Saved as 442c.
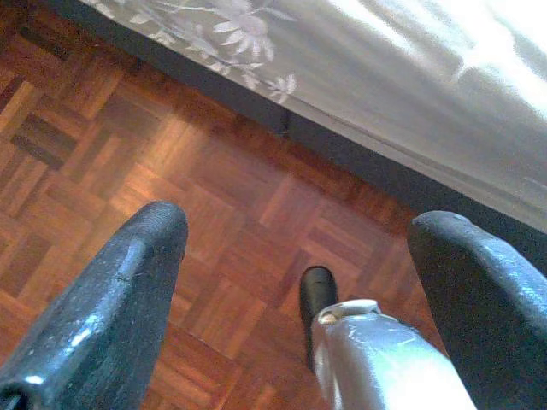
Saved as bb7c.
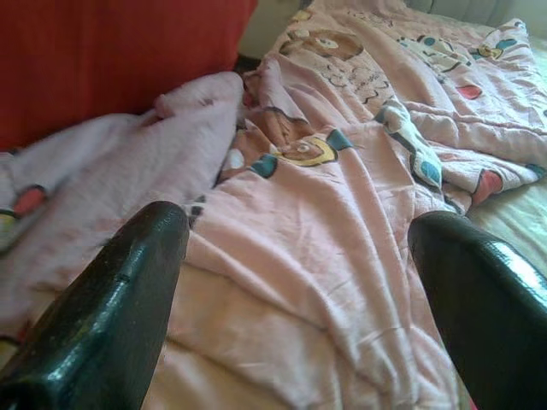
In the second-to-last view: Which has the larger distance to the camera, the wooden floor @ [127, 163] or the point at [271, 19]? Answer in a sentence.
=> The wooden floor @ [127, 163] is the farther one.
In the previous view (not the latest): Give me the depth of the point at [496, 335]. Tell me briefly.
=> Maybe 0.066 meters.
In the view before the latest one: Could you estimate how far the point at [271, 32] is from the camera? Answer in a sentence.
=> It's roughly 0.373 meters from the lens.
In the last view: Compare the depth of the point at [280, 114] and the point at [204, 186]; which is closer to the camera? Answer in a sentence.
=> I'd say the point at [204, 186].
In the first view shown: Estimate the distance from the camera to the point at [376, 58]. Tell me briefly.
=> 0.324 meters.
